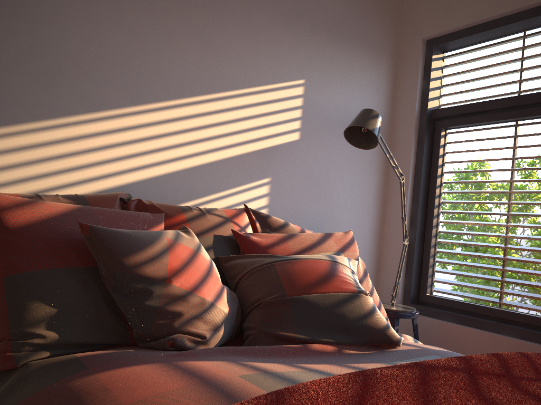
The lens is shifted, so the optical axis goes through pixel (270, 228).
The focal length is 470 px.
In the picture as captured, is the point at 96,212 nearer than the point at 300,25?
Yes

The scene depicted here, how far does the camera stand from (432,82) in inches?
130

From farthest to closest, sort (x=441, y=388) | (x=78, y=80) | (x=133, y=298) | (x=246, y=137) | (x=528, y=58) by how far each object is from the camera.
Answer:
(x=528, y=58)
(x=246, y=137)
(x=78, y=80)
(x=133, y=298)
(x=441, y=388)

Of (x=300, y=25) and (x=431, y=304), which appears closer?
(x=300, y=25)

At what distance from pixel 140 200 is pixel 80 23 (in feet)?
2.79

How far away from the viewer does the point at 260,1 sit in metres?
2.70

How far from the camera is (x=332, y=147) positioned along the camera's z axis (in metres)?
3.11

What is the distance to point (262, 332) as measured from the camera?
1.61 m

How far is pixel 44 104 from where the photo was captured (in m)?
2.06

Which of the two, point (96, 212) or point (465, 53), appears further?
point (465, 53)

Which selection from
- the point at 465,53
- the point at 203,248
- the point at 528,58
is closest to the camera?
the point at 203,248

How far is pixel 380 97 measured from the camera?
3359 millimetres

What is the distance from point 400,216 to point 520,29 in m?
1.39

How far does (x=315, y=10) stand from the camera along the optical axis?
2.95 metres

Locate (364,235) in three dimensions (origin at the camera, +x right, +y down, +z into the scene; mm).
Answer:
(674, 52, 3342)

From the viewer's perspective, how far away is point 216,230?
2184mm

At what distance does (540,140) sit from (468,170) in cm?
47

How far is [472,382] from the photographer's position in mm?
1109

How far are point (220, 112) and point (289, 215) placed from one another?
30.2 inches

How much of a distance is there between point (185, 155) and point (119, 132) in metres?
0.37

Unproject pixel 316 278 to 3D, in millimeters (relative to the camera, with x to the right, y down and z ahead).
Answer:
(177, 192, 1794)

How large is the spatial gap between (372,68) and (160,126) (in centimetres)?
168

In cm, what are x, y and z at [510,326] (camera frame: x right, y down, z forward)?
(140, 57, 274)
